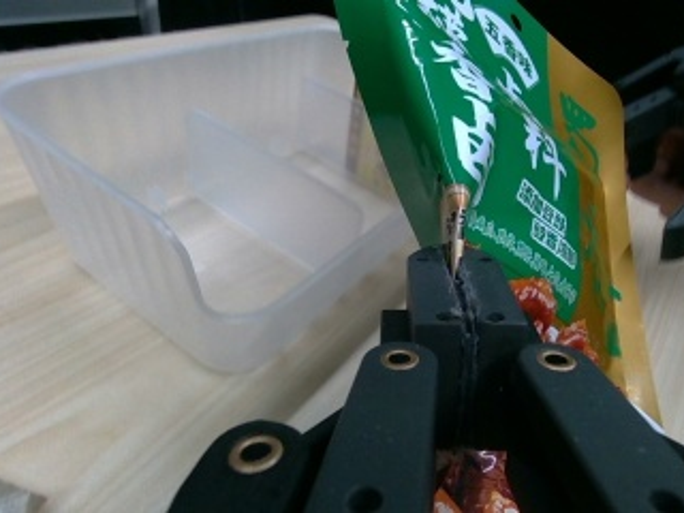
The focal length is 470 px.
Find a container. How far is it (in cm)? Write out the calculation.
Pixel: (223, 219)
Opposite edges: (70, 245), (354, 144)
Size in the image = sqrt((354 - 70)^2 + (245 - 144)^2) = 301 px
Physical size: about 19.0 cm
Depth = focal length * physical size / size in the image = 470 * 19.0 / 301 = 29.7 cm
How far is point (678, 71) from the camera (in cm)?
24.3
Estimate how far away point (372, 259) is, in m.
0.28
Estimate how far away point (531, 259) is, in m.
0.13
